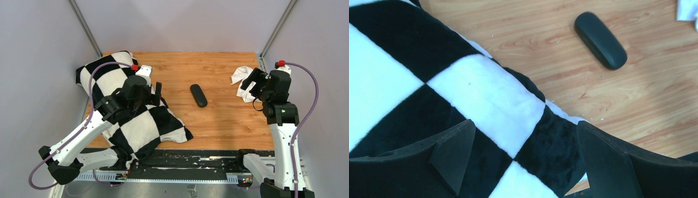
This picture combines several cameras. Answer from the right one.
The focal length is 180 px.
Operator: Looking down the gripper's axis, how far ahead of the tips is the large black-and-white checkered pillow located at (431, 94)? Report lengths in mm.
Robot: approximately 62 mm
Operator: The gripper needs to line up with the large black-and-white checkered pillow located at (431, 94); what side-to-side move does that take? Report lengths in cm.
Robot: left: 11.9 cm
